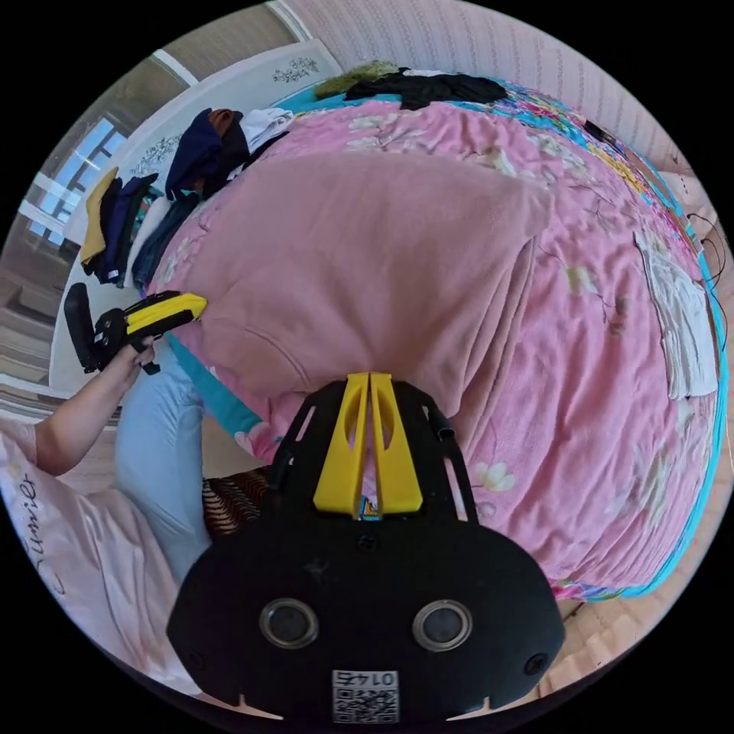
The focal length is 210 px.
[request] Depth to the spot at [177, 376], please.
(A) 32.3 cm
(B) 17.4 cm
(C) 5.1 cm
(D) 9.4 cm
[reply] (A) 32.3 cm
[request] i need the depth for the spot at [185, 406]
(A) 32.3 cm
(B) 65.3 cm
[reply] (A) 32.3 cm
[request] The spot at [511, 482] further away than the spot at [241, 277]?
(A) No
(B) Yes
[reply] (A) No
